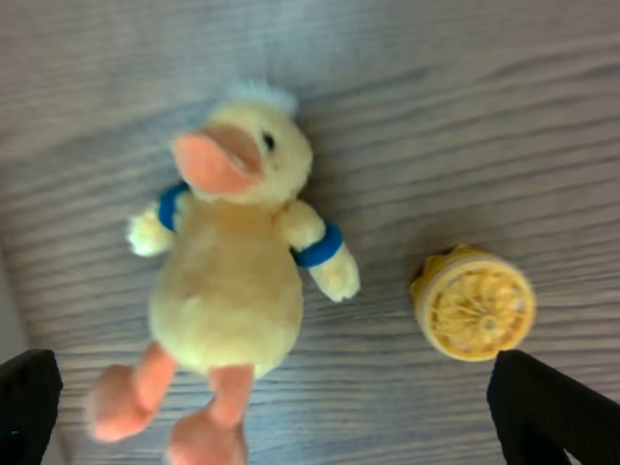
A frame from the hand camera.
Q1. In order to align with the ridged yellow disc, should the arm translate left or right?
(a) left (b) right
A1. b

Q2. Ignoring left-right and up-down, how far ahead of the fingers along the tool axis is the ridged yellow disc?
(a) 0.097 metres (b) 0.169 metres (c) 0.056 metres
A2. a

